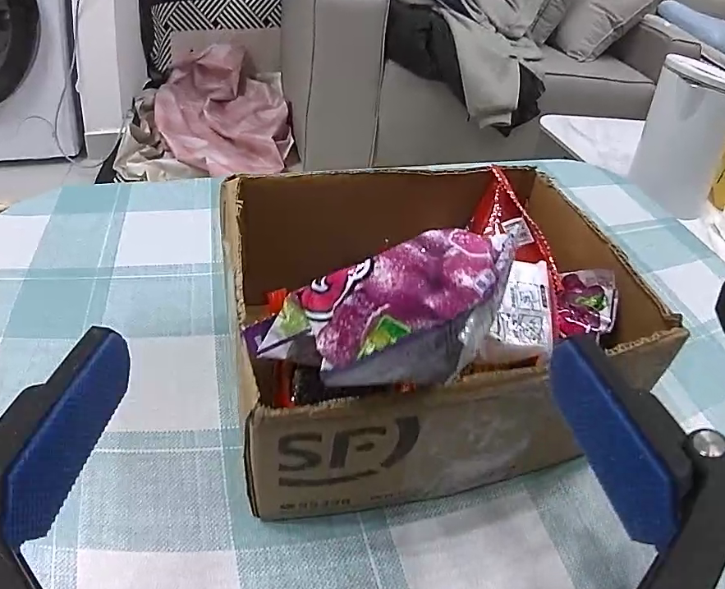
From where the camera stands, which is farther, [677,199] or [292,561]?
[677,199]

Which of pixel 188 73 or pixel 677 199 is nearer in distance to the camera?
pixel 677 199

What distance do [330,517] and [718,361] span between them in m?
0.39

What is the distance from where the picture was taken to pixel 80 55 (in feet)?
3.88

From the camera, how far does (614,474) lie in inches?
3.74

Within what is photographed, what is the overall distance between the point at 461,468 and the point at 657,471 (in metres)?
0.20

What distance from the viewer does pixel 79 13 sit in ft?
3.60

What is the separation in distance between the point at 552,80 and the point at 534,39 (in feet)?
0.87

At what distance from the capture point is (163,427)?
328 millimetres

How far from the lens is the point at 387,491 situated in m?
0.28

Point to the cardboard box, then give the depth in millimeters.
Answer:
(435,453), 253 millimeters

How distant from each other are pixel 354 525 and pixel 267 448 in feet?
0.37

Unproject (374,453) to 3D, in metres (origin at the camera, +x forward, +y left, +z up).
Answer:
(0.239, -0.006, -0.078)

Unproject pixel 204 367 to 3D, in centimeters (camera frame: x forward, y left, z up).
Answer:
(37.3, 11.9, -5.9)

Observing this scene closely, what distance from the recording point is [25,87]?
1257 millimetres

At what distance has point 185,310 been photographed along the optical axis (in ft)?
1.36

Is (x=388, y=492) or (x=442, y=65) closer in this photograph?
(x=388, y=492)

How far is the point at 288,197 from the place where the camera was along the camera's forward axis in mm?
345
